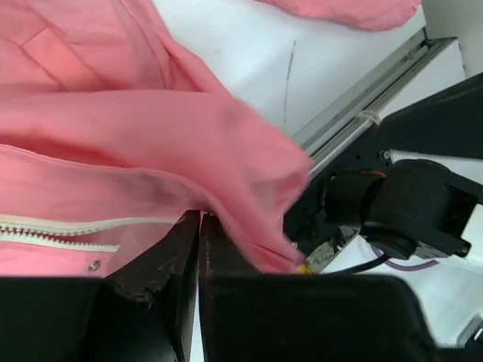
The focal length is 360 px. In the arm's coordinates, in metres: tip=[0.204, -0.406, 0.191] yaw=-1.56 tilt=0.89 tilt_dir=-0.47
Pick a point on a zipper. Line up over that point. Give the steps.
Zipper: at (15, 226)
Spot straight below the gripper: (104, 178)
Error right in the picture ≈ -0.068 m
Error up in the picture ≈ -0.019 m
Picture right, in the arm's axes = (cos(yaw), sin(yaw)) = (cos(-1.56), sin(-1.56)) = (0.011, -1.000)
Picture up, in the arm's axes = (-sin(yaw), cos(yaw)) = (1.000, 0.011)
Move = error right × picture right + error up × picture up = -0.068 × (0.011, -1.000) + (-0.019) × (1.000, 0.011) = (-0.020, 0.068) m
Target = tip + move = (0.204, -0.406) + (-0.020, 0.068) = (0.184, -0.338) m
Length of the move = √((-0.020)² + 0.068²) = 0.071 m
Lined up already (within 0.02 m)? 0.071 ≥ 0.02, so no
